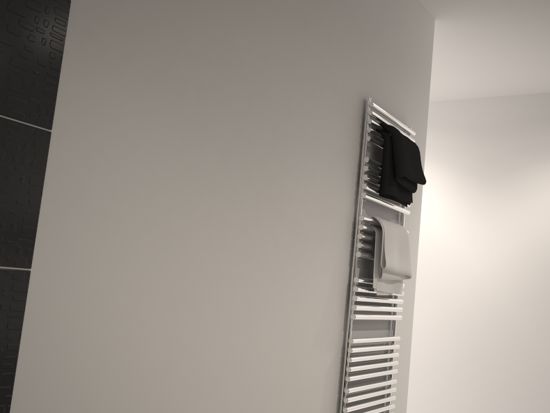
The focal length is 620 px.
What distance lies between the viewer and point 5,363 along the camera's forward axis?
1.15 m

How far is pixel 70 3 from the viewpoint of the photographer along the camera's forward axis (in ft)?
4.14

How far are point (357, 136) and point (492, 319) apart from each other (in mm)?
2166

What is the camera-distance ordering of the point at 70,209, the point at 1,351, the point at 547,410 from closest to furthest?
the point at 1,351 → the point at 70,209 → the point at 547,410

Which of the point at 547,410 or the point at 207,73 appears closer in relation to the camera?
the point at 207,73

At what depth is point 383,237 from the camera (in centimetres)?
244

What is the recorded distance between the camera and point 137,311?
1445mm

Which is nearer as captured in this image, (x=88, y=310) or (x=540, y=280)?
(x=88, y=310)

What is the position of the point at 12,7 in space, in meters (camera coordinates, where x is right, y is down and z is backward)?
(-0.50, -0.38, -1.15)

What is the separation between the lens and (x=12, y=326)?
1164mm

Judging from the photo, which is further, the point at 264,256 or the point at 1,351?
the point at 264,256

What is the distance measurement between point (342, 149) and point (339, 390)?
90cm

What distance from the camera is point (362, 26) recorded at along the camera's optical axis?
243cm

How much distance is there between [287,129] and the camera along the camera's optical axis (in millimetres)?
1984

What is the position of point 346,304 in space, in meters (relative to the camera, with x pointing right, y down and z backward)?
(0.27, 0.37, -2.36)

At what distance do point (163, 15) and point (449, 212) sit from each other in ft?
10.4

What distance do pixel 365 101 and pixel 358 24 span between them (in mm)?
296

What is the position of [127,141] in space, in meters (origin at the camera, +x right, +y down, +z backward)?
(-0.34, -0.15, -1.40)

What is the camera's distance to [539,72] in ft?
12.1

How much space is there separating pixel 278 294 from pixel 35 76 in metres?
1.05

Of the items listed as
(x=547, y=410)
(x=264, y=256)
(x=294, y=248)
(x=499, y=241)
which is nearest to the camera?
(x=264, y=256)

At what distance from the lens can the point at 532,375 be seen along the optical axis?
3.83m

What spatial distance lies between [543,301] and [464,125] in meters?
1.27
